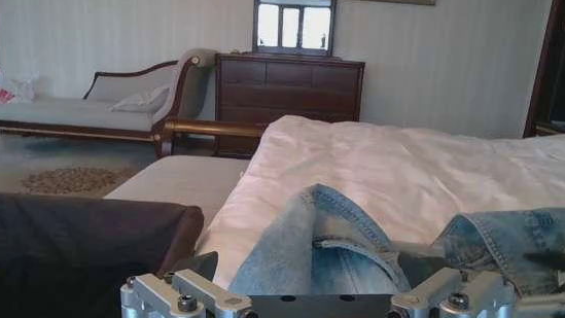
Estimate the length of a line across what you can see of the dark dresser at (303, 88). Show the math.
True size ≈ 113.9 cm
Edge pixels: (216, 88), (361, 88)
Apparent size = 361 - 216 = 145 px
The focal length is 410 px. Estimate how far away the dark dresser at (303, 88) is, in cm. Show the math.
Distance = focal length * true size / apparent size = 410 * 113.9 / 145 = 322.1 cm
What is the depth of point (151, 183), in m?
1.38
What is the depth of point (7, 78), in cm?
326.1
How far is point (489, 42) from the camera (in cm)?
351.8
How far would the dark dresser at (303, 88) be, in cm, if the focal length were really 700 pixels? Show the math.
Distance = focal length * true size / apparent size = 700 * 113.9 / 145 = 549.9 cm
